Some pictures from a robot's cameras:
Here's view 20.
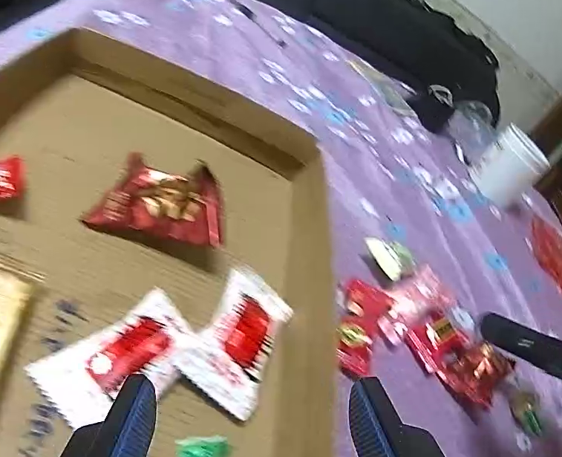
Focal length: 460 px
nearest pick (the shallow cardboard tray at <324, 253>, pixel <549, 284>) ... the shallow cardboard tray at <324, 253>
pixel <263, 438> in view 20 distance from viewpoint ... 7 in
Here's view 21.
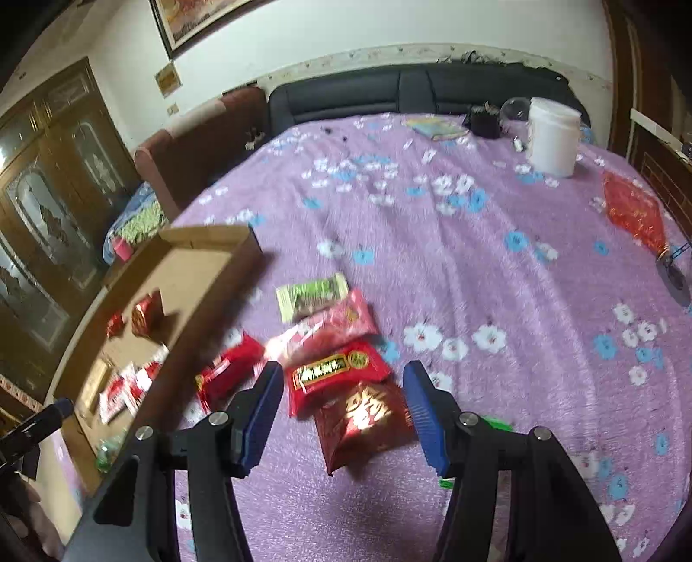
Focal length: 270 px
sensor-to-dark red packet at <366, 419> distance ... 5 in
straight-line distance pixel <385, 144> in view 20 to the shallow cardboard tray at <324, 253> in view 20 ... 13 in
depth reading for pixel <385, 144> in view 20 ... 21 in
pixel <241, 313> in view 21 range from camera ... 9 in
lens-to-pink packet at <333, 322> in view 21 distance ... 7 in
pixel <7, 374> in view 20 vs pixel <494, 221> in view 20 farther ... pixel <494, 221> in view 20
